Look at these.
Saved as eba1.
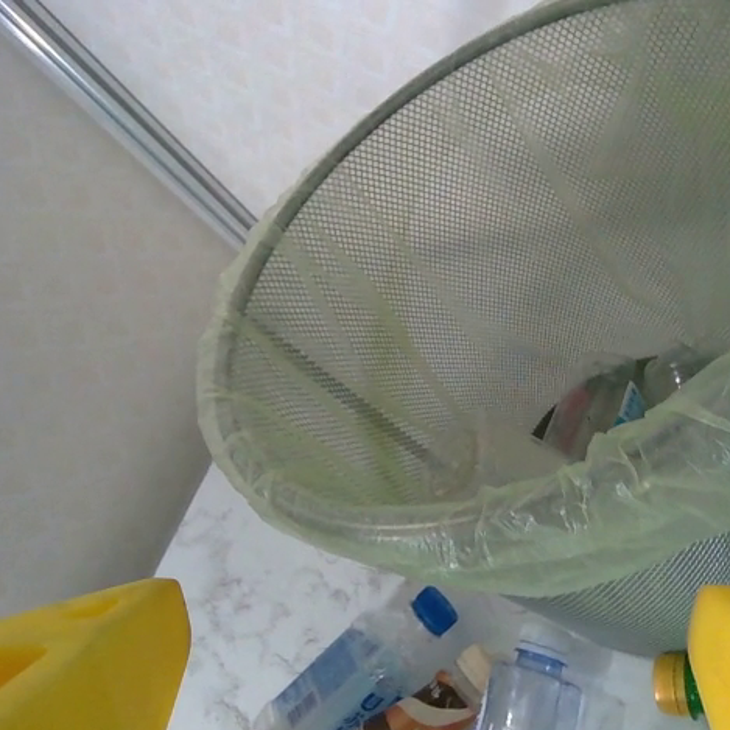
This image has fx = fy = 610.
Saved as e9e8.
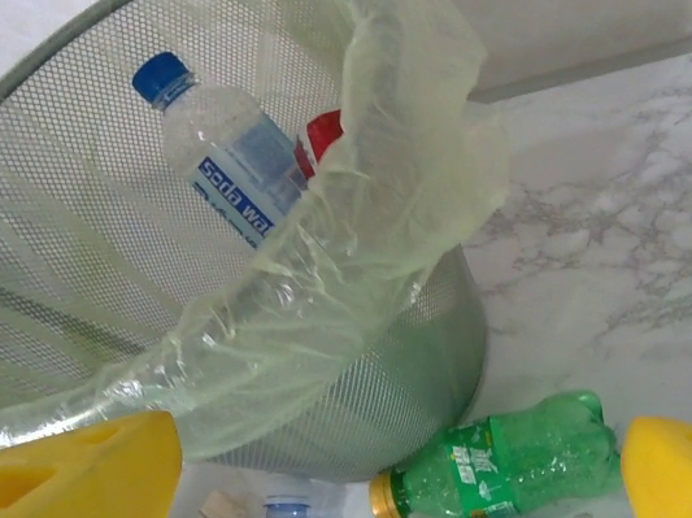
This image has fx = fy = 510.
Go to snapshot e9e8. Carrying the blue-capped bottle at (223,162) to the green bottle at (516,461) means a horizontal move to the right in the frame.
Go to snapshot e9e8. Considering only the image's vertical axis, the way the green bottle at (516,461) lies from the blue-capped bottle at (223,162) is down.
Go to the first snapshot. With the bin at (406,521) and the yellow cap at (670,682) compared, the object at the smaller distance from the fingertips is the bin.
